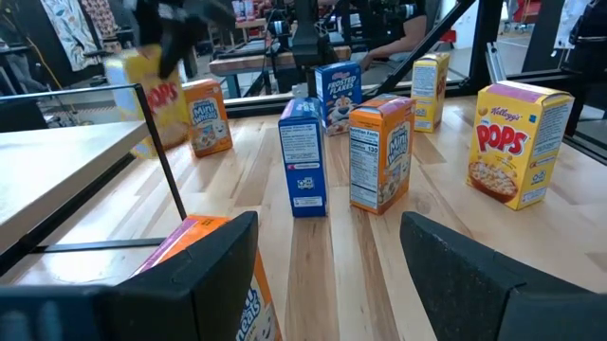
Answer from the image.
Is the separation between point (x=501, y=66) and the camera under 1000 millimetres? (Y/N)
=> Y
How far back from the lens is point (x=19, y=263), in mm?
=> The distance between the lens and point (x=19, y=263) is 352 millimetres.
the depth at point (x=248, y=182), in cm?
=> The estimated depth of point (x=248, y=182) from the camera is 46.3 centimetres.
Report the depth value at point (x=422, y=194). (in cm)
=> Along the camera's viewing axis, point (x=422, y=194) is 38.7 centimetres out.
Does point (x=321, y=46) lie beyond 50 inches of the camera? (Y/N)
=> N
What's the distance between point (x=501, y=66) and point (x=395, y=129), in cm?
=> A string stretched from point (x=501, y=66) to point (x=395, y=129) would measure 48.5 centimetres.
